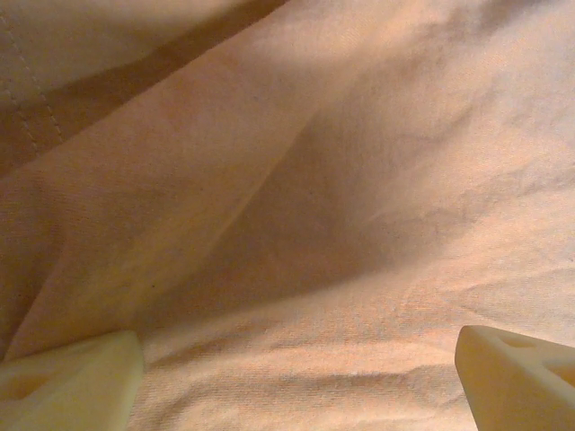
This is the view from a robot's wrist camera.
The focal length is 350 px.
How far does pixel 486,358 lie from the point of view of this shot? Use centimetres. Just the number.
8.0
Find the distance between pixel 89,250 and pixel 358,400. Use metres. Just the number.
0.096
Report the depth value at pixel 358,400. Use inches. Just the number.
4.6
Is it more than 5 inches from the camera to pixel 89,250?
Nope
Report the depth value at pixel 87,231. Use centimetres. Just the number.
8.6
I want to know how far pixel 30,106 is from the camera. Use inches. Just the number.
3.4
